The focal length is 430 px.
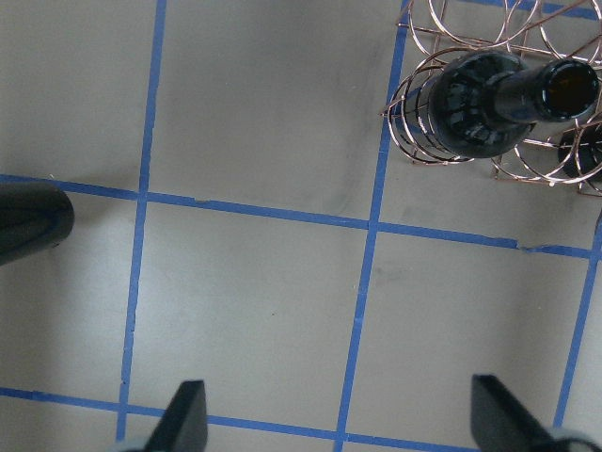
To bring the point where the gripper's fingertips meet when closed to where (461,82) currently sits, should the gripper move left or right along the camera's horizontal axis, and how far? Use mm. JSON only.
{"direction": "right", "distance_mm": 89}

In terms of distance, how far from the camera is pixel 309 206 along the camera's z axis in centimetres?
45.6

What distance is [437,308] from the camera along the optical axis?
467 millimetres

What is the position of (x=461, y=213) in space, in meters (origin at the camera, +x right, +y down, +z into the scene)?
(0.162, -0.010, 0.455)

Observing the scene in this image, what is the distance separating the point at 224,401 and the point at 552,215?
1.332ft

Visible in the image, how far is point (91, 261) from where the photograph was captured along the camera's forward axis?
465mm

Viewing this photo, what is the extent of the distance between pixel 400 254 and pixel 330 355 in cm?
13.4

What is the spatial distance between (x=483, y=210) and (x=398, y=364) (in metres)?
0.189

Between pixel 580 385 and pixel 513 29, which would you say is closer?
pixel 513 29

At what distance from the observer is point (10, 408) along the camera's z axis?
1.595ft

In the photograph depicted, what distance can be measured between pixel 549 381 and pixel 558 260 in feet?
0.445

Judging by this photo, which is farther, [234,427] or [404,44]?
[234,427]

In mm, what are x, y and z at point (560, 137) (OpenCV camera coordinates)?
(258, -88, 441)

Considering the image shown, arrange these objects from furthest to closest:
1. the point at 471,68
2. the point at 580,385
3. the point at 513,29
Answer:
the point at 580,385
the point at 513,29
the point at 471,68

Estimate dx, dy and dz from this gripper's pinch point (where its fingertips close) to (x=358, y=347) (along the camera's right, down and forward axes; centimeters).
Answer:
(4.6, 7.6, 31.4)

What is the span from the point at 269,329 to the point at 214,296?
69 mm

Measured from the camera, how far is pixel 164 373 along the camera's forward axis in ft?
1.572

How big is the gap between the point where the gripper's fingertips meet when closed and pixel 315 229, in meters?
0.304

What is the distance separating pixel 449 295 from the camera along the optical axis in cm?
46.5

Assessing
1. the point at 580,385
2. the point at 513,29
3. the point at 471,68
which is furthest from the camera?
the point at 580,385

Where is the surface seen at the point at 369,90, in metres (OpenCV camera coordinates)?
(0.064, -0.134, 0.442)

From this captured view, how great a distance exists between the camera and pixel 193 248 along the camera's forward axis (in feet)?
1.518

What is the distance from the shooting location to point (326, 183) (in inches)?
17.84

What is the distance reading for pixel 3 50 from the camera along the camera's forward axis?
0.441 metres

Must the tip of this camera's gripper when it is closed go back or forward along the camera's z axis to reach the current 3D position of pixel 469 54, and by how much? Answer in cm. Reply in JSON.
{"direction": "forward", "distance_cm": 12.4}

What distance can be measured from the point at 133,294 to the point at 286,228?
18.1cm

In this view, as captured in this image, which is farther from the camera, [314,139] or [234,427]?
[234,427]
